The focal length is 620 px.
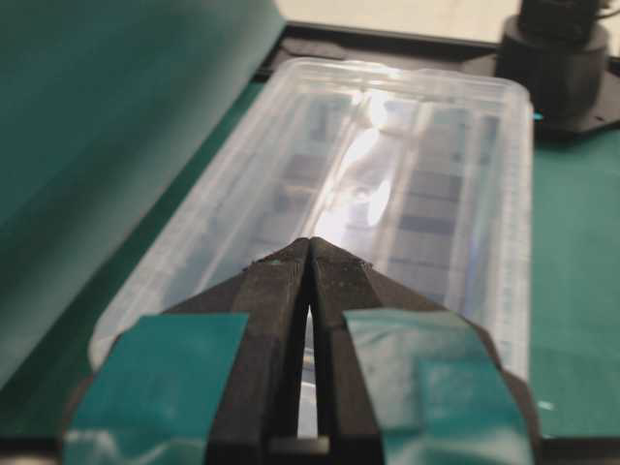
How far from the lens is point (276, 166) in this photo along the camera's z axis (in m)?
0.463

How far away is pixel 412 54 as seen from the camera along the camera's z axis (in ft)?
2.450

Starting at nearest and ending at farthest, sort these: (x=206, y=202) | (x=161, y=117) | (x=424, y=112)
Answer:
(x=206, y=202)
(x=424, y=112)
(x=161, y=117)

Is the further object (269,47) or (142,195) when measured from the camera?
(269,47)

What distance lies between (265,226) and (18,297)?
0.207 m

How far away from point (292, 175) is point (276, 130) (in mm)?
36

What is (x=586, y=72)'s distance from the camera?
0.590 metres

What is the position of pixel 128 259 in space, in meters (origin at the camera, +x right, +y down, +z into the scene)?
(-0.159, 0.028, 0.564)

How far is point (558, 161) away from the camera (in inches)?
24.14

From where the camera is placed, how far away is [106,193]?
55.7 cm

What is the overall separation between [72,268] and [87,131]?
11.8 cm

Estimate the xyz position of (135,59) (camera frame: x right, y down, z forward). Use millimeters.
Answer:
(-155, -158, 571)

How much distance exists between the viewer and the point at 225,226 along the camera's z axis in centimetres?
38.1

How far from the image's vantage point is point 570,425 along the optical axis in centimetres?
39.7

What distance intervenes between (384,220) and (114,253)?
273 mm

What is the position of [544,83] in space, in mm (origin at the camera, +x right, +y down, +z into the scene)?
(239, -142, 600)

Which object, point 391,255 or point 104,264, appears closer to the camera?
point 391,255

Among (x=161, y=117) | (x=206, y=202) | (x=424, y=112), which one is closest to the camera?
(x=206, y=202)

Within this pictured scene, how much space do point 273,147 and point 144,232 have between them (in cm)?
19.9

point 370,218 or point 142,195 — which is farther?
point 142,195

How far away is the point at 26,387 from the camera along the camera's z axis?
45.3 centimetres

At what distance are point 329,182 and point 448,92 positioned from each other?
0.370ft

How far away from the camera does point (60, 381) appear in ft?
1.501
